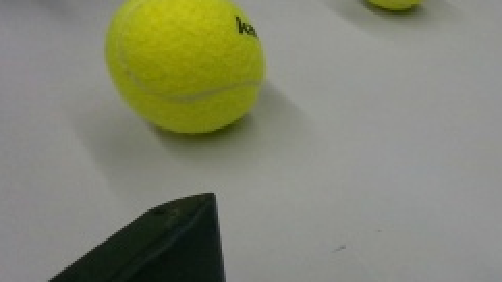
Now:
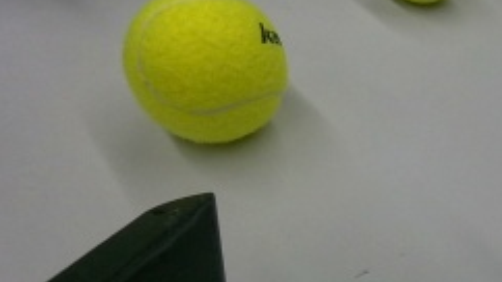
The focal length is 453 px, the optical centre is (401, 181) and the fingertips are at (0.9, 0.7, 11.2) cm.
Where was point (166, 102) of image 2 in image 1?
[147, 89]
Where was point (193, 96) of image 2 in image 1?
[173, 82]
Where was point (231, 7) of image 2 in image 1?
[208, 0]
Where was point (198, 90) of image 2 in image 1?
[177, 76]
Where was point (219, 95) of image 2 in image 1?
[197, 82]
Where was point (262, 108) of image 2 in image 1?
[240, 97]
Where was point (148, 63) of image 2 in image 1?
[129, 52]
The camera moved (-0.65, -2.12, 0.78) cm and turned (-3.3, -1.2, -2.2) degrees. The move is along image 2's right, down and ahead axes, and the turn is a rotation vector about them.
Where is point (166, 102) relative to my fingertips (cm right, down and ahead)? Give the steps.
Same point in image 1: (147, 89)
Lens distortion: small
Corrected for the turn = (147, 89) rotated by (3.3, 1.2, 2.2) degrees = (160, 53)
Disparity in y = 53 - 102 = -49 px
Pixels from centre = 53 - 181 = -128 px
Depth = (focal length * move down - pixels from centre * move ahead) / disparity = (453 * (-2.12) - (-128) * 0.78) / (-49) = (-960.36 - (-99.84)) / (-49) = -860.52 / (-49) = 17.6 cm
Right of the camera = (x - centre x) * depth / focal length = (166 - 401) * 17.6 / 453 = -9.1 cm
Down from the camera = (y - centre y) * depth / focal length = (102 - 181) * 17.6 / 453 = -3.1 cm
From the fingertips = (right, down, depth) - fingertips = (-9.1, -3.1, 17.6) - (0.9, 0.7, 11.2) = (-10.0, -3.8, 6.4) cm
Is that point where the fingertips would close? no
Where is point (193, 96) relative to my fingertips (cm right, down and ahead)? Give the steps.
Same point in image 1: (173, 82)
Lens distortion: small
Corrected for the turn = (173, 82) rotated by (3.3, 1.2, 2.2) degrees = (186, 47)
Disparity in y = 47 - 96 = -49 px
Pixels from centre = 47 - 181 = -134 px
Depth = (focal length * move down - pixels from centre * move ahead) / disparity = (453 * (-2.12) - (-134) * 0.78) / (-49) = (-960.36 - (-104.52)) / (-49) = -855.84 / (-49) = 17.5 cm
Right of the camera = (x - centre x) * depth / focal length = (193 - 401) * 17.5 / 453 = -8.0 cm
Down from the camera = (y - centre y) * depth / focal length = (96 - 181) * 17.5 / 453 = -3.3 cm
From the fingertips = (right, down, depth) - fingertips = (-8.0, -3.3, 17.5) - (0.9, 0.7, 11.2) = (-8.9, -4.0, 6.3) cm
Is that point where the fingertips would close? no
